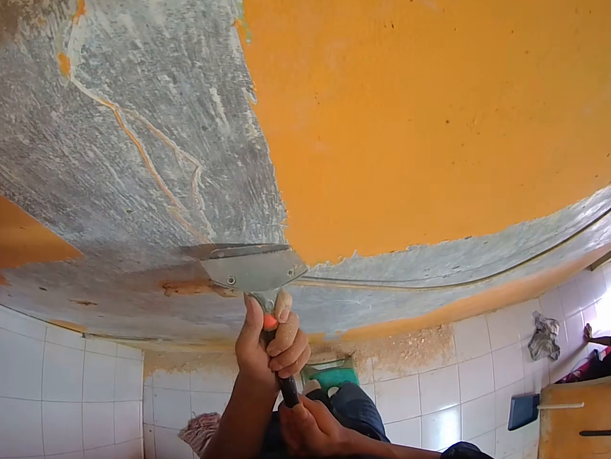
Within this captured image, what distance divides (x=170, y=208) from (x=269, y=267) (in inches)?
4.71

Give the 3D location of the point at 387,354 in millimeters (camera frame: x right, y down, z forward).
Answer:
(562, 824, 1774)

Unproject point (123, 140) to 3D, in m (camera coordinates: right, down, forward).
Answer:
(-0.102, -0.050, 0.137)

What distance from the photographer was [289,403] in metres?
0.310

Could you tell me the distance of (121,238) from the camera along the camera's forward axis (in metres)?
0.244

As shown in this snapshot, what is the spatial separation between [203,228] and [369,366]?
1.804m

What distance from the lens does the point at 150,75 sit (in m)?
0.106

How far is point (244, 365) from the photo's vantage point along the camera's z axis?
290 mm

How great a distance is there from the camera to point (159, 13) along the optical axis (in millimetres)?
80

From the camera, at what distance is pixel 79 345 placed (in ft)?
3.622

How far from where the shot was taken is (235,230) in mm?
257

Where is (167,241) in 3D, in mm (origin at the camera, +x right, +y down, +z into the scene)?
(-132, 13, 260)

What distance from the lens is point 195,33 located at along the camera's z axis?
94mm

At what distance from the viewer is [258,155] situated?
6.82 inches

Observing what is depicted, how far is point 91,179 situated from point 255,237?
159 millimetres
